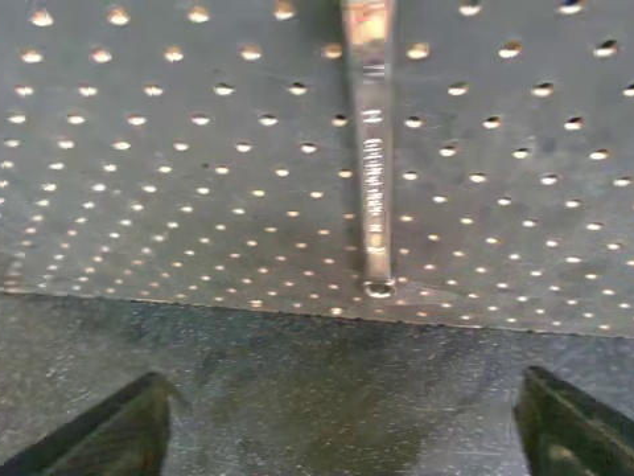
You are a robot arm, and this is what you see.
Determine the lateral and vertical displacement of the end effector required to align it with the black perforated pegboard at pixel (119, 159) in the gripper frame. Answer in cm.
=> left 9.8 centimetres, up 2.4 centimetres
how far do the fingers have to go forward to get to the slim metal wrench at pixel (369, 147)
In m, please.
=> about 0.087 metres
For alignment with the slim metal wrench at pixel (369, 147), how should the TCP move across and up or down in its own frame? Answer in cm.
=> right 0.7 centimetres, up 3.4 centimetres
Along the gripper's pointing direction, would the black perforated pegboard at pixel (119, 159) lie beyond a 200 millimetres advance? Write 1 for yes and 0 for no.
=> 0
